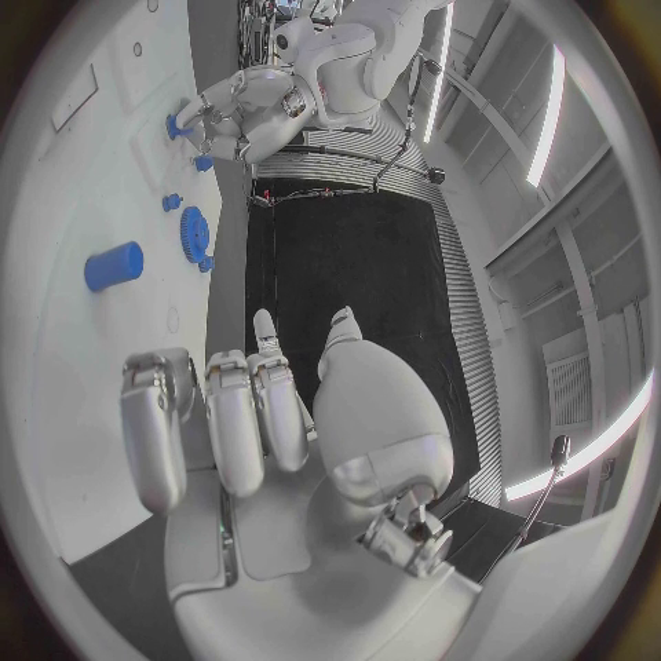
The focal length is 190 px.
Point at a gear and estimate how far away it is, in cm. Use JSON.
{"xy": [193, 236], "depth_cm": 18.6}
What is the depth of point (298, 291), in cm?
89.5
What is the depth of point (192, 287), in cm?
20.8
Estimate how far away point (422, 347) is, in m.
1.061
